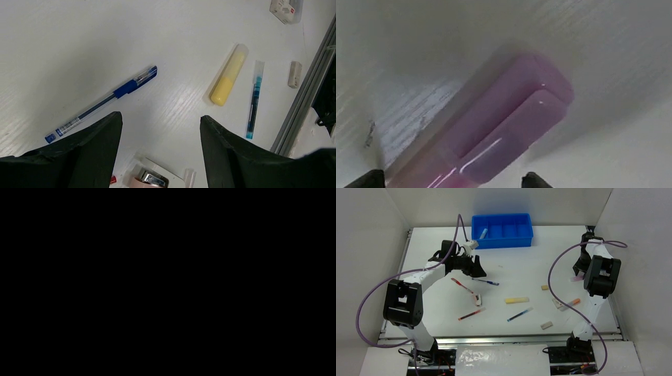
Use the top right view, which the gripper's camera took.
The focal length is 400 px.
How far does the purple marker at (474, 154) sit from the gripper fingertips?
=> Approximately 1.0 inches
